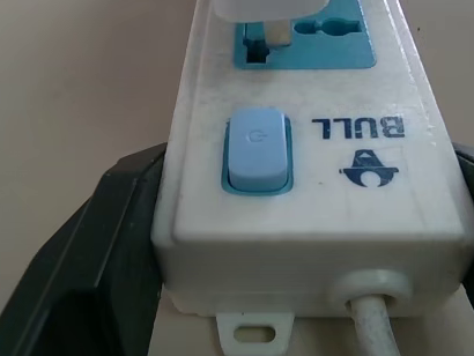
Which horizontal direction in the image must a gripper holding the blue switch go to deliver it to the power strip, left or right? Right
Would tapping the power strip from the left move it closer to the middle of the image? No
